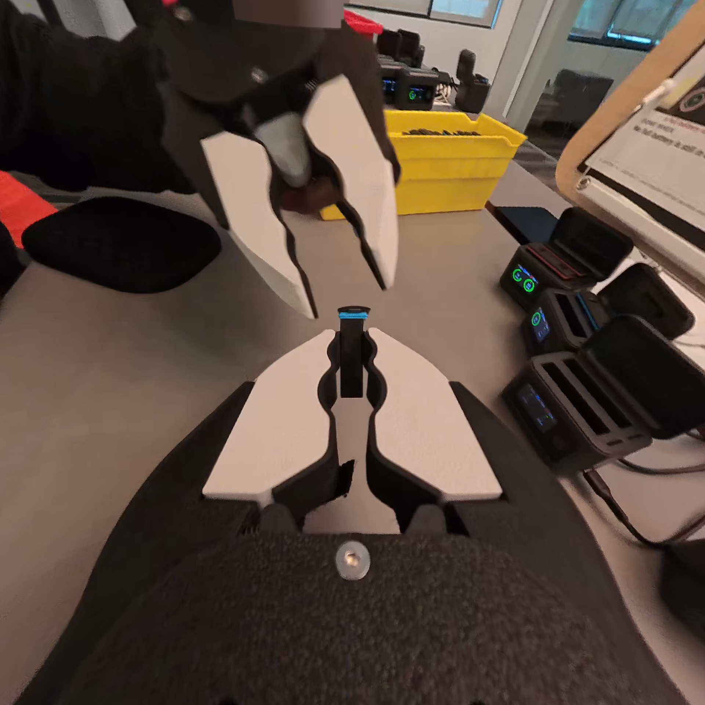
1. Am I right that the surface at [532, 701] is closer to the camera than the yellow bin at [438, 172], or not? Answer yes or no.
yes
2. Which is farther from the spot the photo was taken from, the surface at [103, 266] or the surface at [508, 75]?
the surface at [508, 75]
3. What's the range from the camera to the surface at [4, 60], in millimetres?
roughly 221 millimeters
